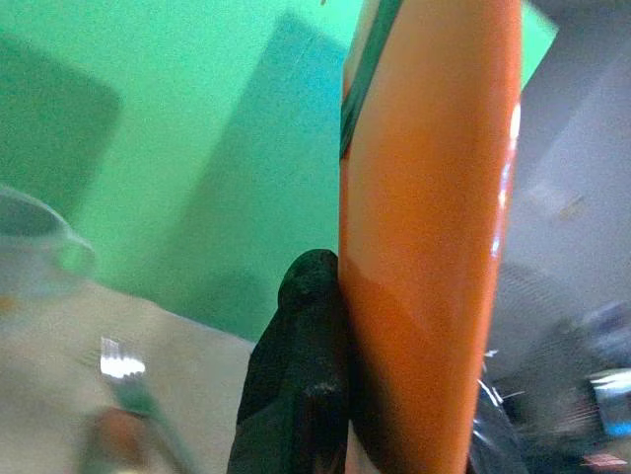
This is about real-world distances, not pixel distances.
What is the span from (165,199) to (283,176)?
11.6cm

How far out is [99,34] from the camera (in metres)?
0.319

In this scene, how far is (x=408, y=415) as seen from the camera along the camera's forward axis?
55 millimetres

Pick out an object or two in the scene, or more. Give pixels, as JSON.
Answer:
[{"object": "orange plate", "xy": [425, 226]}]

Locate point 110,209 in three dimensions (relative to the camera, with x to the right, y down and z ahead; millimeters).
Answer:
(-193, -27, 368)

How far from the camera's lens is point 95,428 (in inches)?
10.09

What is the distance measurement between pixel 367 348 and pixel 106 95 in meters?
0.359

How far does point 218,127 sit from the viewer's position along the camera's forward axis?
370 mm

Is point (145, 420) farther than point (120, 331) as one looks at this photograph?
No

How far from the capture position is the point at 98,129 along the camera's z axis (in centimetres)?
34.3

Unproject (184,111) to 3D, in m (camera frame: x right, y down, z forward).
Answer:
(-0.120, -0.115, 0.357)

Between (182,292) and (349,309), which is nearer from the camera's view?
(349,309)

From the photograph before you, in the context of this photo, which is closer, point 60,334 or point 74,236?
point 60,334

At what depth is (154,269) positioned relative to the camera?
398 millimetres

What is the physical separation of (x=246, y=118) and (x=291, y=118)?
0.139ft

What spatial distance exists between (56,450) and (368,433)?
0.824 feet

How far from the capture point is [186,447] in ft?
0.905

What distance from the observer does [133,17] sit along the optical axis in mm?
322
